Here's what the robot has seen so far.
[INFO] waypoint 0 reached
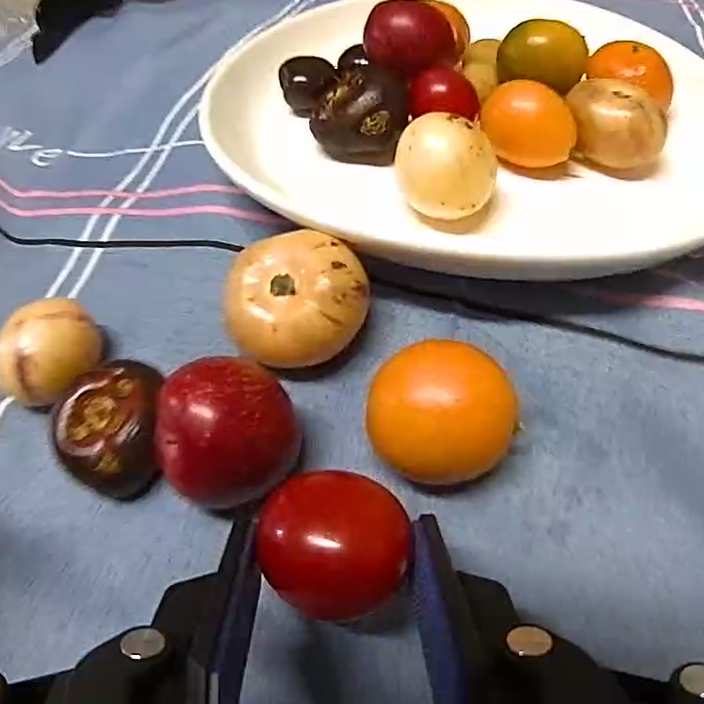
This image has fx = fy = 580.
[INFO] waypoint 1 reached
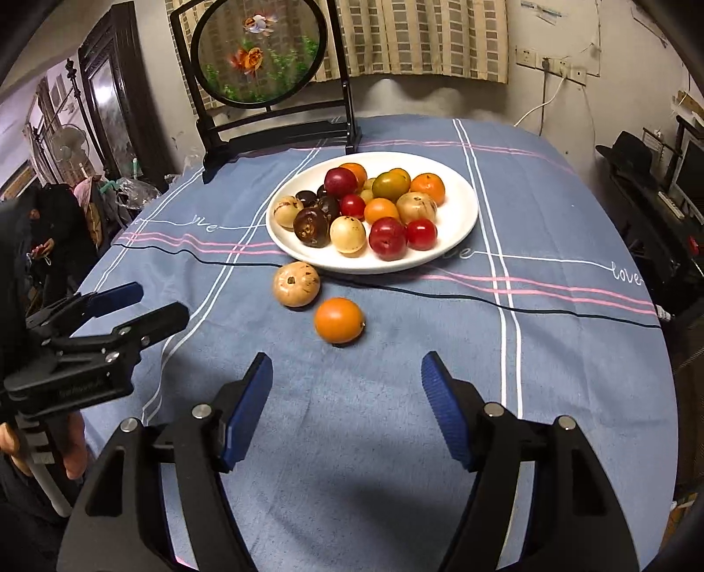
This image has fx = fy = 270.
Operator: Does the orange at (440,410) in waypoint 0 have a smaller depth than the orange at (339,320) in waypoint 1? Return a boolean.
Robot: true
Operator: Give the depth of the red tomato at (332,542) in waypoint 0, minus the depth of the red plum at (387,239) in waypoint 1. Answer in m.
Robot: -0.144 metres
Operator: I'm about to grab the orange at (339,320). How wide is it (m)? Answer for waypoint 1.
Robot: approx. 0.040 metres
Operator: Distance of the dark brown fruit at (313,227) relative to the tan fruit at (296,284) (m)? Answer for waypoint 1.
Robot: approx. 0.073 metres
